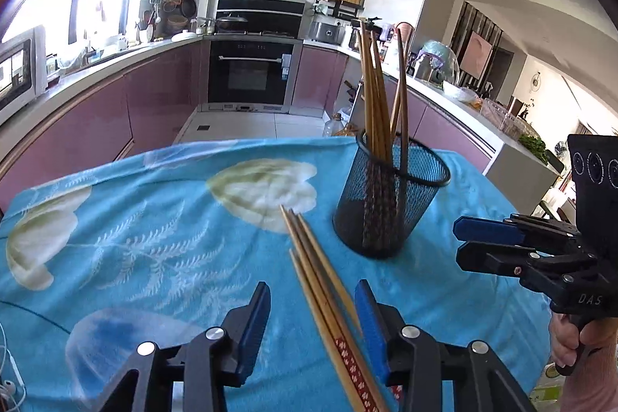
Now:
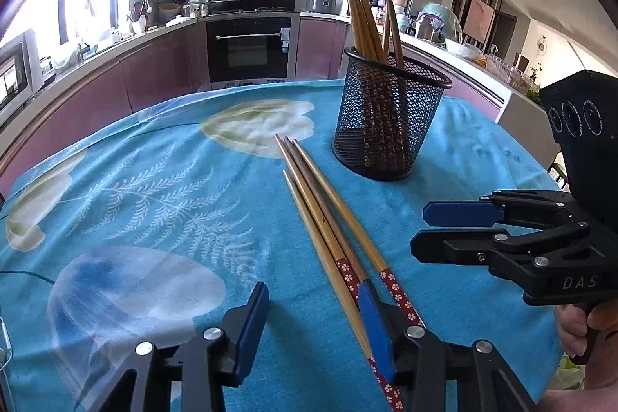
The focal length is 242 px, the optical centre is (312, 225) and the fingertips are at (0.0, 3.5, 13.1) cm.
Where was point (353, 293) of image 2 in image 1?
[347, 367]
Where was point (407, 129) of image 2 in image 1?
[403, 215]
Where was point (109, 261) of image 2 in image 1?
[130, 323]
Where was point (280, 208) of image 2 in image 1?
[288, 289]
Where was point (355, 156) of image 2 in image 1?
[354, 236]
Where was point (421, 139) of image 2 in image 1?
[415, 223]
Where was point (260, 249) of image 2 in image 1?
[271, 327]
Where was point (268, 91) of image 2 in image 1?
[272, 149]
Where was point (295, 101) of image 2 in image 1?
[298, 163]
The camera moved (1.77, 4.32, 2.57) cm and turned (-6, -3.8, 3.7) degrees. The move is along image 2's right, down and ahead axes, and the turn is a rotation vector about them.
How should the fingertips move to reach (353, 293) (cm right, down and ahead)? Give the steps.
In image 1: (347, 367)
Lens distortion: too large to triangulate
Depth by eye ≈ 13.2 cm
Right of the camera ≈ 2.3 cm
Down from the camera ≈ 3.9 cm
From the fingertips = (right, down, depth) - fingertips = (2.3, 3.9, 13.2) - (0.0, 3.5, 13.1) = (2.3, 0.4, 0.1) cm
Would the fingertips close on that exact spot? maybe
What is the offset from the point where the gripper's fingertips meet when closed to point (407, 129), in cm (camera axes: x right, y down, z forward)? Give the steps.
In image 1: (403, 215)
Lens distortion: too large to triangulate
Depth by eye ≈ 16.5 cm
Right of the camera ≈ 7.4 cm
Down from the camera ≈ -7.4 cm
From the fingertips = (right, down, depth) - fingertips = (7.4, -7.4, 16.5) - (0.0, 3.5, 13.1) = (7.4, -10.9, 3.4) cm
Would the fingertips close on that exact spot? no
